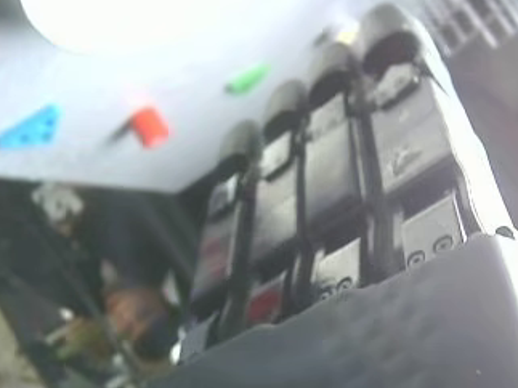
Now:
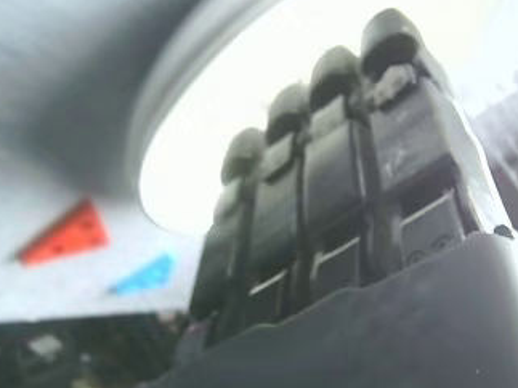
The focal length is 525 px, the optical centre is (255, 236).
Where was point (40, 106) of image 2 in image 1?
out of view
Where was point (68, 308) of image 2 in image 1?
out of view
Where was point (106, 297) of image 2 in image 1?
out of view
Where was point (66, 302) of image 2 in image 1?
out of view
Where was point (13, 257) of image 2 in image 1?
out of view
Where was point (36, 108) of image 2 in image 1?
out of view
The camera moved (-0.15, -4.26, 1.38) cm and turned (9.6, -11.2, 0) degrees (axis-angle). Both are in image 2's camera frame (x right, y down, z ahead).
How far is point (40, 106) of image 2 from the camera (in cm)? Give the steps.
Same point in image 1: out of view, so can't triangulate
Depth ≈ 19.3 cm
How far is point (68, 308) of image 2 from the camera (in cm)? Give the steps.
Same point in image 1: out of view, so can't triangulate
Depth ≈ 39.8 cm
